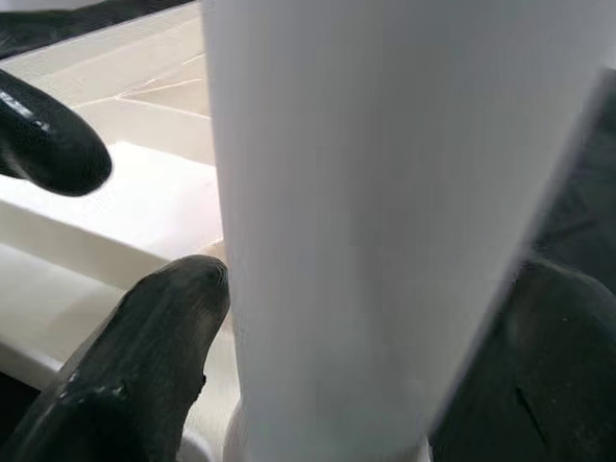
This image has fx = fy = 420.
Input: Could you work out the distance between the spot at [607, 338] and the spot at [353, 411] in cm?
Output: 4.1
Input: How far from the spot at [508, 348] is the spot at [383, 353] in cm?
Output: 2.9
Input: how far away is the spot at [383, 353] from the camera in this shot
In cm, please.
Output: 6.5
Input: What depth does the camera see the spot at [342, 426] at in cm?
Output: 7.3
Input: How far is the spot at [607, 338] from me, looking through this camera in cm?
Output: 6.3
